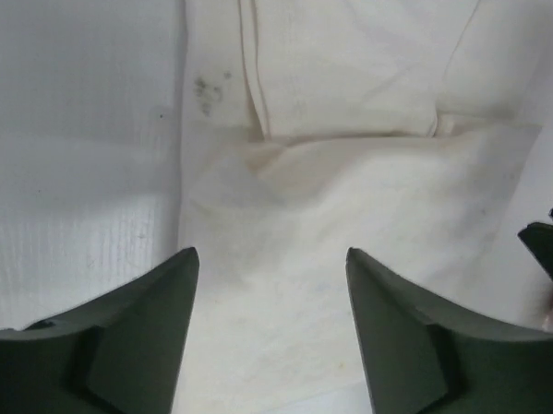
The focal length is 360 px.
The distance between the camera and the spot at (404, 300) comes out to 3.5 inches.
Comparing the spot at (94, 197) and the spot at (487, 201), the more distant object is the spot at (487, 201).
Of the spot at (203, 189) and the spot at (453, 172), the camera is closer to the spot at (203, 189).
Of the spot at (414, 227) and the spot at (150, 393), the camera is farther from the spot at (414, 227).
